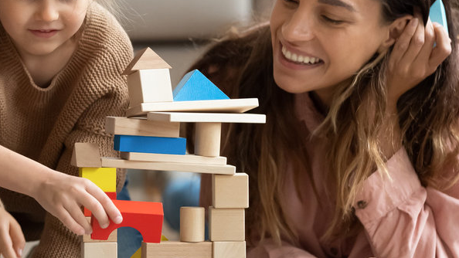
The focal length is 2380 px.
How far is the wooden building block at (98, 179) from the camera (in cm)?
243.6
